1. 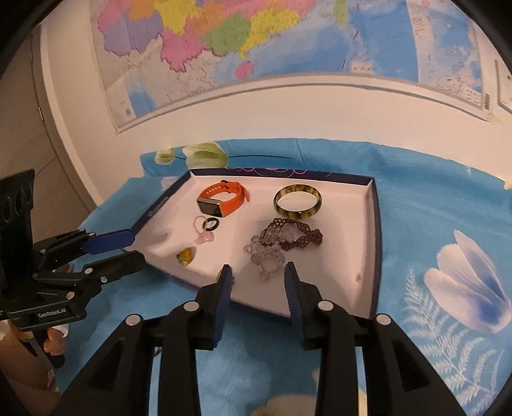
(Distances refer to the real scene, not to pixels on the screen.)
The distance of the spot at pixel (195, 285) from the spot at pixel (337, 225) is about sixteen centimetres.
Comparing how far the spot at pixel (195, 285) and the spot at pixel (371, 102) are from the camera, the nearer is the spot at pixel (195, 285).
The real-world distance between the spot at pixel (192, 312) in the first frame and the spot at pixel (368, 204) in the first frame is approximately twenty-two centimetres.
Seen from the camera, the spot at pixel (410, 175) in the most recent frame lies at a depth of twenty-three centimetres.
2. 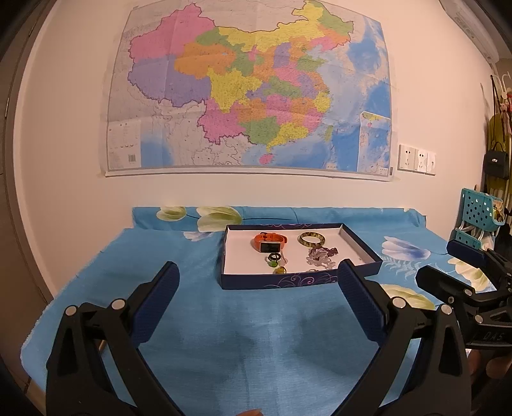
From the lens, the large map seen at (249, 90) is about forty-four centimetres away.
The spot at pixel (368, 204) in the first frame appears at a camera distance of twenty-one centimetres.
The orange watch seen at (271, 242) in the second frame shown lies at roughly thirty-nine centimetres from the camera.
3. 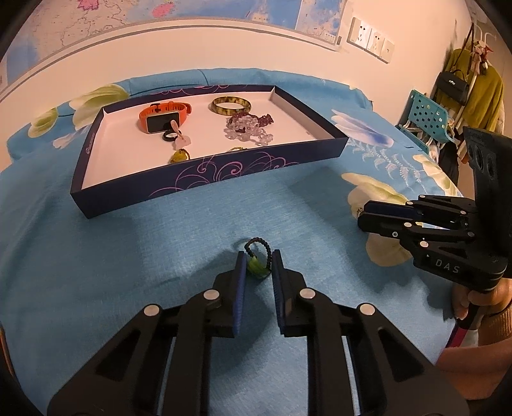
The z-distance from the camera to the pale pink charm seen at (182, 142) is nineteen centimetres.
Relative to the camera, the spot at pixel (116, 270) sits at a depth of ten centimetres.
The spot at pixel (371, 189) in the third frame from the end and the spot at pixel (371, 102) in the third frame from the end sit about fourteen centimetres from each other.
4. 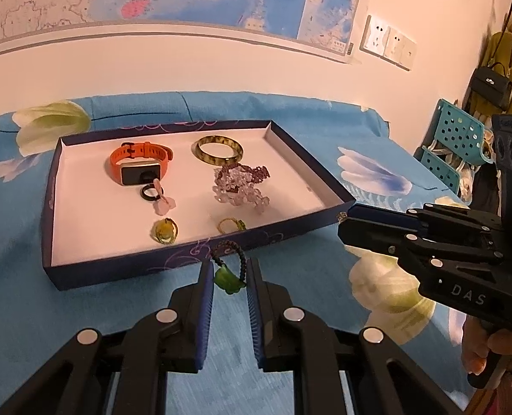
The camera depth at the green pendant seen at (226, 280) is twelve centimetres.
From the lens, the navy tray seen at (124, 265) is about sixteen centimetres away.
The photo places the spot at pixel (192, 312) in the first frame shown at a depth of seven centimetres.
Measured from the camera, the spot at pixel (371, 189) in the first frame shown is twenty-one centimetres away.
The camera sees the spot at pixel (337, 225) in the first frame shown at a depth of twenty-one centimetres.
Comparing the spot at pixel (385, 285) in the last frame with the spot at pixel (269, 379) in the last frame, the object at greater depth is the spot at pixel (385, 285) in the last frame.
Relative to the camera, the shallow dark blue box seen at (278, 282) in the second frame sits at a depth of twenty-nine centimetres.
